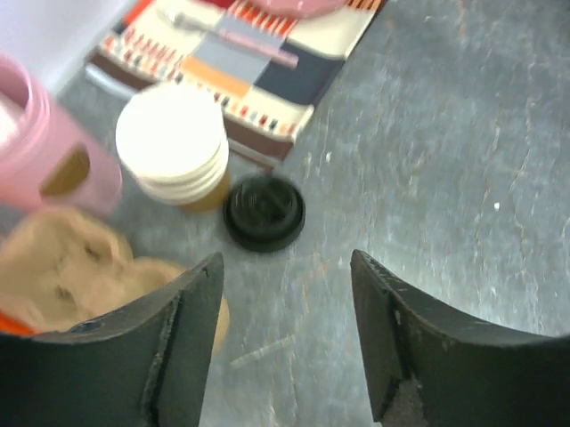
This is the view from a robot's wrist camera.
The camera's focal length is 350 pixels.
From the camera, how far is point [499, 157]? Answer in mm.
422
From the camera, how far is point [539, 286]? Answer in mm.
373
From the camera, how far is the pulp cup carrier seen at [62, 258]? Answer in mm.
351
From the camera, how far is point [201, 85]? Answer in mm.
453
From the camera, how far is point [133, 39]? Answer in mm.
471
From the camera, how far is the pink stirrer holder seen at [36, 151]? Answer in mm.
278
